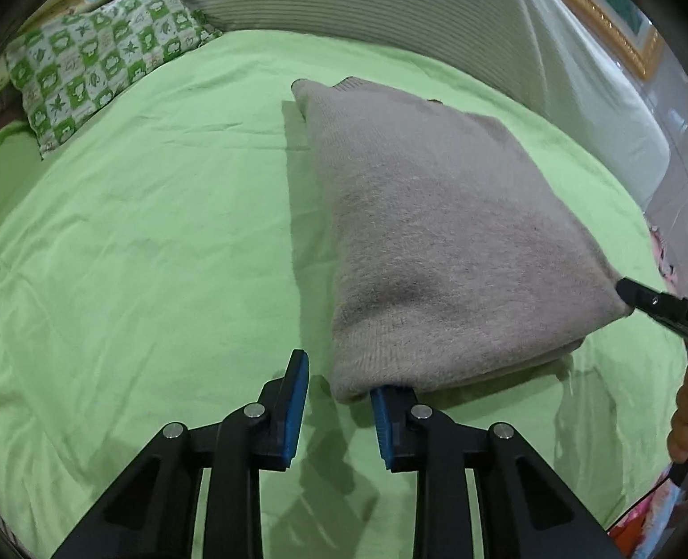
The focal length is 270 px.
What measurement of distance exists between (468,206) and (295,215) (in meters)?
0.115

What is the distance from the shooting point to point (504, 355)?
10.7cm

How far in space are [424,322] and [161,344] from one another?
0.140 metres

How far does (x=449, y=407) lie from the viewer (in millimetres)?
141

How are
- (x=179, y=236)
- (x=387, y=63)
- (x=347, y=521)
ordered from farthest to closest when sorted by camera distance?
(x=387, y=63)
(x=179, y=236)
(x=347, y=521)

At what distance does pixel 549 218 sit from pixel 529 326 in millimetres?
82

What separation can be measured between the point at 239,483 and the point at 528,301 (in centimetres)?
14.3

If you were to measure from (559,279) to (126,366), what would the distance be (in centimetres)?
25.8

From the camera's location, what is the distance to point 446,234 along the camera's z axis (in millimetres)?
122

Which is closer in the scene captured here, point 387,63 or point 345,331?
point 345,331

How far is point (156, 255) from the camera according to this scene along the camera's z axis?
153mm

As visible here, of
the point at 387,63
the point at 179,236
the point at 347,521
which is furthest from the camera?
the point at 387,63

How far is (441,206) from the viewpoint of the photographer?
12.7 cm

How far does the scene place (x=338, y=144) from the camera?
0.154 m

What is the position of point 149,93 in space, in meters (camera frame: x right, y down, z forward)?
(-0.248, -0.242, 0.225)

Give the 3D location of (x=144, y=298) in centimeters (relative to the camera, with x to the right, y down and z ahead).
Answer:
(-12.4, 1.1, 13.8)

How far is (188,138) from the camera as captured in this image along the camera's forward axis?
0.202 meters

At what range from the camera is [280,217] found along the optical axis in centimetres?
18.6

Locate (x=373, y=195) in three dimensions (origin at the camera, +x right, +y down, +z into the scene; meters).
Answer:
(0.014, -0.041, 0.130)

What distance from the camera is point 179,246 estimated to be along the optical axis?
160 mm

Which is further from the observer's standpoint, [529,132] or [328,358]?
[529,132]

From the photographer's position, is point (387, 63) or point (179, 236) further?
point (387, 63)

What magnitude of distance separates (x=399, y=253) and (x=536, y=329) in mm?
84
